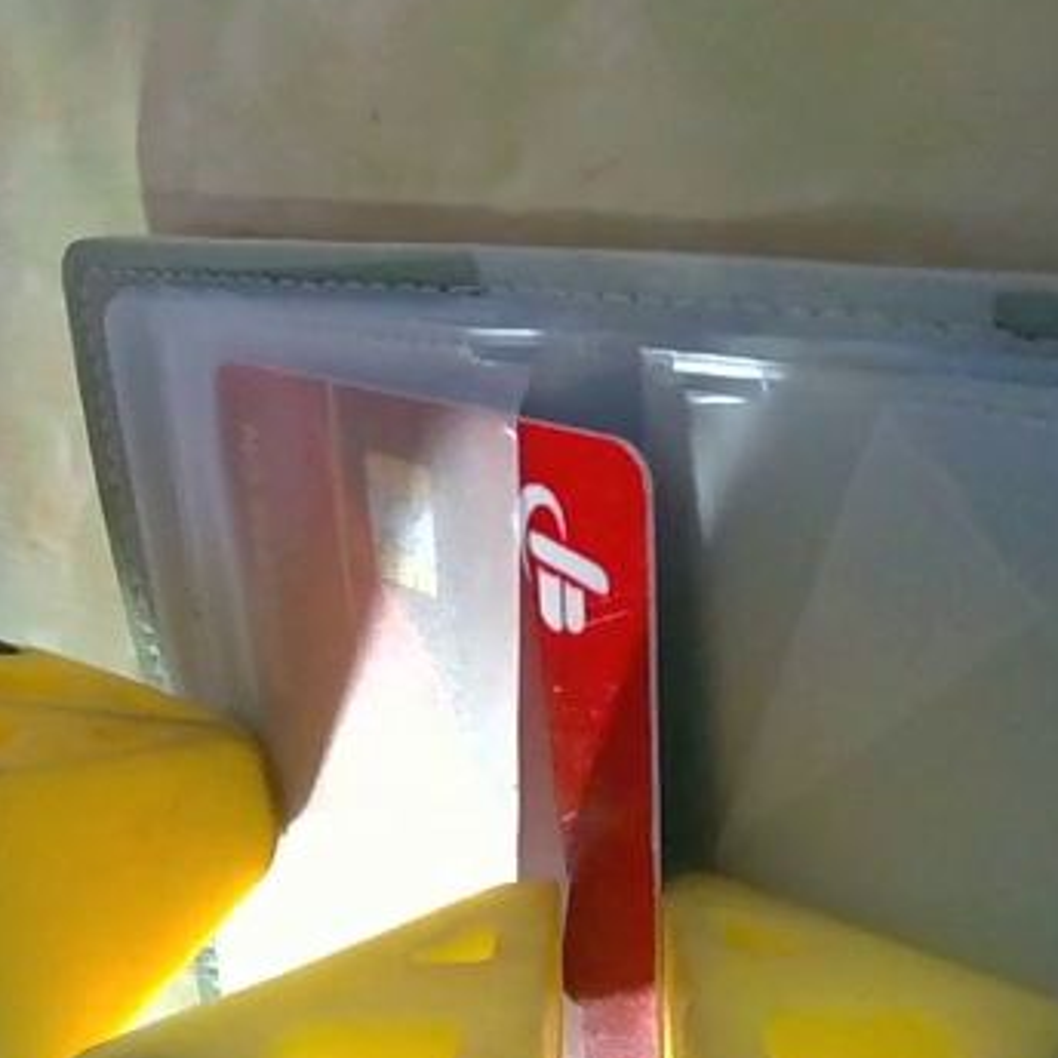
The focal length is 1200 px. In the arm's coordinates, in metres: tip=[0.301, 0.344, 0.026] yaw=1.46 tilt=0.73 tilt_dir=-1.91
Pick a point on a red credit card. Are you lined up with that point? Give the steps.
Red credit card: at (582, 481)
Going straight down, the gripper lands at: (609, 935)
Gap right in the image ≈ -0.002 m
Gap up in the image ≈ 0.036 m
Image right, in the arm's axes = (cos(yaw), sin(yaw)) = (cos(1.46), sin(1.46)) = (0.111, 0.994)
Image up, in the arm's axes = (-sin(yaw), cos(yaw)) = (-0.994, 0.111)
Move = gap right * image right + gap up * image up = -0.002 * (0.111, 0.994) + 0.036 * (-0.994, 0.111) = (-0.036, 0.002) m
New position = tip + move = (0.301, 0.344) + (-0.036, 0.002) = (0.265, 0.346) m
Length of the move = sqrt((-0.036)^2 + 0.002^2) = 0.036 m
Lined up (within 0.02 m)? 0.036 >= 0.02, so no
